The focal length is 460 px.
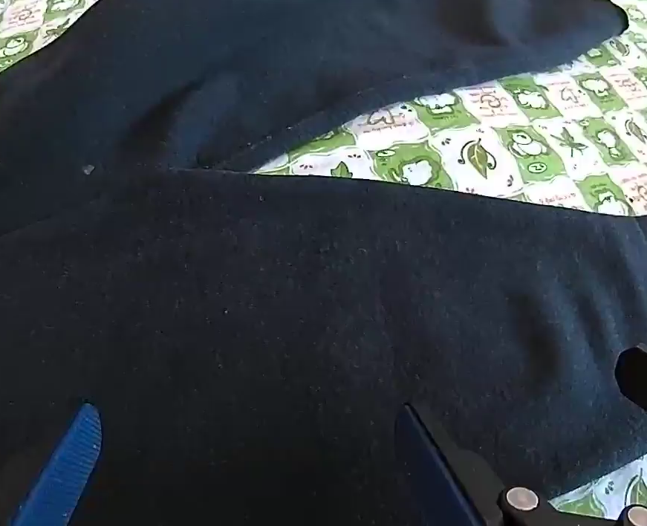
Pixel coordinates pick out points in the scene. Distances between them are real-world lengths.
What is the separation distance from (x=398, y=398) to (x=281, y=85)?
186mm

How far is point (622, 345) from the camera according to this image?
18.4 centimetres

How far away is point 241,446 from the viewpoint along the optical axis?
5.83 inches

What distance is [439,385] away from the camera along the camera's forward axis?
0.167 metres

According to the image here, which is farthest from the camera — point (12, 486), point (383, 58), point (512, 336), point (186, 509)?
point (383, 58)

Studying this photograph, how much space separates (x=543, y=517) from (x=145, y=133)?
23.3 cm

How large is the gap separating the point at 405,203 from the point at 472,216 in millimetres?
34

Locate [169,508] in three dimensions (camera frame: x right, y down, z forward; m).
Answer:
(-0.050, 0.084, 0.133)

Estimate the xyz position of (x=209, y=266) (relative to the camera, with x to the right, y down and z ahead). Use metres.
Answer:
(-0.046, 0.001, 0.181)

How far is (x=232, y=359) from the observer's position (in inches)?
6.46

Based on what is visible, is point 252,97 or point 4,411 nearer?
point 4,411

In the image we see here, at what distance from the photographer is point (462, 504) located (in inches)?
2.93

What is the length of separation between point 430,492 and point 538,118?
265 millimetres

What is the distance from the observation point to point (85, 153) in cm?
20.7

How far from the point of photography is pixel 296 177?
8.00 inches

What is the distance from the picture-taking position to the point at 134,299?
171 millimetres

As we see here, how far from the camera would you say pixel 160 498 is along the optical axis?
134 millimetres

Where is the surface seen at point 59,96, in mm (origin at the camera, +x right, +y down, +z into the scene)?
(-130, -87, 193)

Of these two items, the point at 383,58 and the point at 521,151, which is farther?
the point at 383,58

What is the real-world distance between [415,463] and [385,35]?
0.285 m

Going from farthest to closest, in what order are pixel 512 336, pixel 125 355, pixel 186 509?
pixel 512 336 > pixel 125 355 > pixel 186 509

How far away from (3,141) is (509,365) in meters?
0.258

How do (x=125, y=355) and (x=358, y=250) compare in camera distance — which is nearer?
(x=125, y=355)
